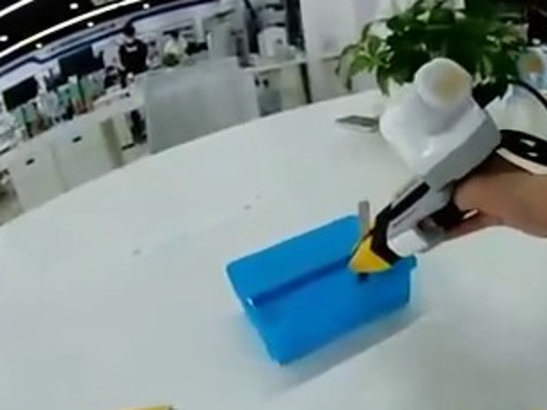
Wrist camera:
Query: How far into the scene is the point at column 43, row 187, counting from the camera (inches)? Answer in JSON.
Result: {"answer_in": 89.5}
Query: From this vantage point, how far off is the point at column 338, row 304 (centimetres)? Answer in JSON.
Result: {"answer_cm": 33.0}
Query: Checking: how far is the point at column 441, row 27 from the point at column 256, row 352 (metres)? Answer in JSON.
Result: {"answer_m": 0.634}
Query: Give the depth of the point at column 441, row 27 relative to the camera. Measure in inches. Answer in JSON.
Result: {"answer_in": 23.6}
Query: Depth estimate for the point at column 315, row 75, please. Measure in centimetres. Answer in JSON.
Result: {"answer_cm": 328.4}
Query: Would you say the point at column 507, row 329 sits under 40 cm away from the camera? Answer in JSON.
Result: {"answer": true}
